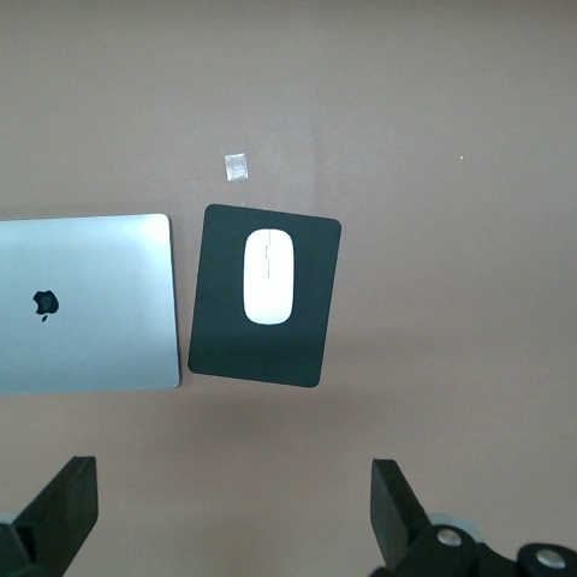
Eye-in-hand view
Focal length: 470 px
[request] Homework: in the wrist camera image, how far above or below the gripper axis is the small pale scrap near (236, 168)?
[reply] Around 0.174 meters up, I think.
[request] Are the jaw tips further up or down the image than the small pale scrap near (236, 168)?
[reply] In the image, the jaw tips appear further down.
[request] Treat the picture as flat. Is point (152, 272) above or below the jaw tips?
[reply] Point (152, 272) appears above the jaw tips in the picture.
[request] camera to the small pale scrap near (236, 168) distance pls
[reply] It's about 0.546 meters away.
